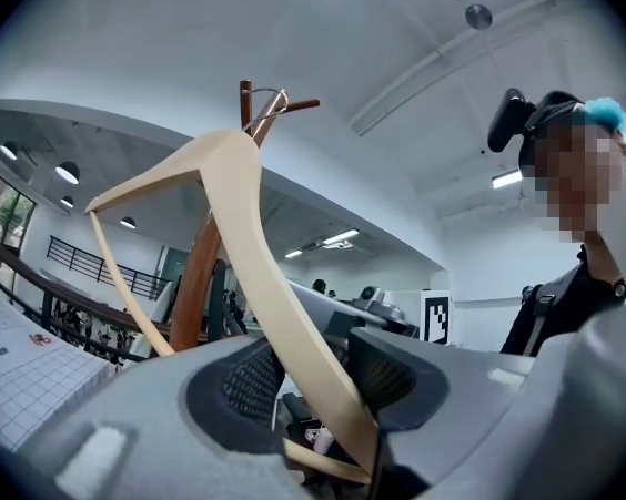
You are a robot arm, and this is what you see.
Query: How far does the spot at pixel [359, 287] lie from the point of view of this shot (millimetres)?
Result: 4597 mm
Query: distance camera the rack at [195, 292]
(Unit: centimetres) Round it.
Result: 16 cm
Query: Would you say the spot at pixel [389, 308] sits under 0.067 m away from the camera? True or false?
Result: false
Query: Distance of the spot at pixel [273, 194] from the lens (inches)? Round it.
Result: 134 in
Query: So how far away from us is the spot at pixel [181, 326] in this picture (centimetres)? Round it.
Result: 14 cm
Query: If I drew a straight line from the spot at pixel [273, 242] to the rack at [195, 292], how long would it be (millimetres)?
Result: 5394 mm
